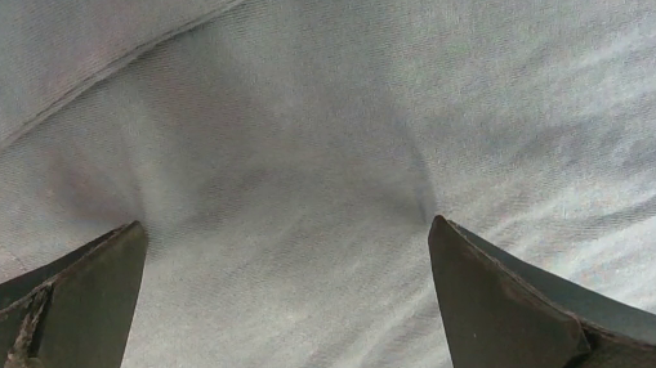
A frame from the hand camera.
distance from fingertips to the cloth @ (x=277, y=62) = 5.0 cm
